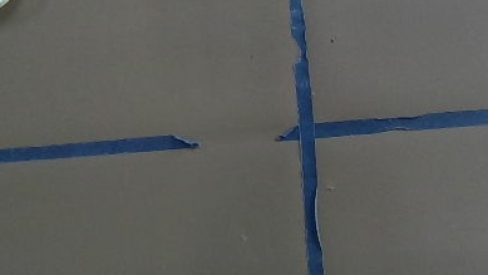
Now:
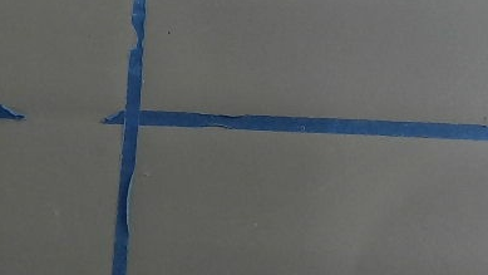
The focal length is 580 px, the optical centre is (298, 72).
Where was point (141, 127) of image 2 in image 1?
[317, 140]
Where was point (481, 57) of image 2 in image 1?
out of view
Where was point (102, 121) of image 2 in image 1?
[277, 139]
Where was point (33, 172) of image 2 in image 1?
[215, 199]
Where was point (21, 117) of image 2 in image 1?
[196, 145]
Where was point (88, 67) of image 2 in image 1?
[255, 86]
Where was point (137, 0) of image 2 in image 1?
[294, 13]
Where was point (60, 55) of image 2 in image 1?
[225, 79]
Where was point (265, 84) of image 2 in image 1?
[440, 80]
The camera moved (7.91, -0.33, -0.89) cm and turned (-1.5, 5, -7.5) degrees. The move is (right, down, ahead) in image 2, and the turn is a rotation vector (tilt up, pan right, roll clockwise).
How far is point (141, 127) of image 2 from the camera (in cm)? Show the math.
In image 1: (317, 140)
Lens distortion: small
Corrected for the turn = (317, 140) rotated by (1.5, -5, 7.5) degrees = (258, 123)
Disparity in x = 258 − 141 = 117 px
Pixels from centre = 258 − 298 = -40 px
Depth = (focal length × move right − pixels from centre × move ahead) / disparity = (580 × 7.91 − (-40) × (-0.89)) / 117 = (4587.8 − 35.6) / 117 = 4552.2 / 117 = 38.9 cm
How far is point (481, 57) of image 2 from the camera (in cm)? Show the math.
In image 1: out of view, so can't triangulate
Depth ≈ 37.7 cm
